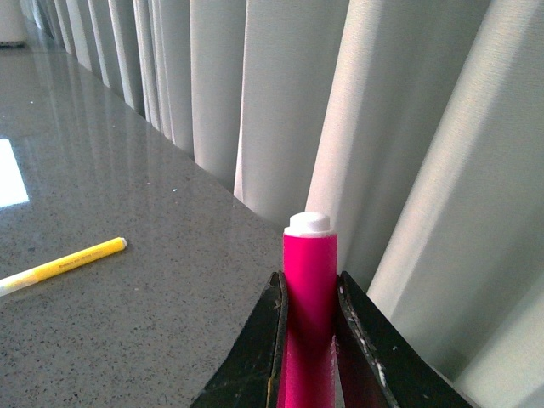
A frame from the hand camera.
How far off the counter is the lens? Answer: 29.8 cm
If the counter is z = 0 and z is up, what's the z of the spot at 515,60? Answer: 27.5 cm
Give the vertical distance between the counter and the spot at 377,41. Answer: 26.6 cm
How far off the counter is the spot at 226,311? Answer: 0.0 cm
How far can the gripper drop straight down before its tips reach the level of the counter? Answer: 22.5 cm
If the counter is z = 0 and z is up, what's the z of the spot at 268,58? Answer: 22.2 cm
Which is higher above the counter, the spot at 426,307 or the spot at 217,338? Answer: The spot at 426,307
